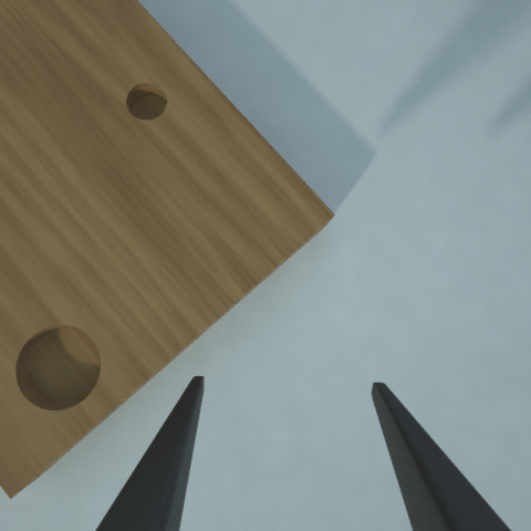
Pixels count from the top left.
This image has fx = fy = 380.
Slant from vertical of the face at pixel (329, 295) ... 90°
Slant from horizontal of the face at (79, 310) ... 0°
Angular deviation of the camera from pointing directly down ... 10°
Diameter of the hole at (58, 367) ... 0.03 metres
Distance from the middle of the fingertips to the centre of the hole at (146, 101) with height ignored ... 0.12 metres
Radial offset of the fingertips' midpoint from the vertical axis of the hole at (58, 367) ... 0.08 metres
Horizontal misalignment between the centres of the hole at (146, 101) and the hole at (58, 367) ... 0.11 metres
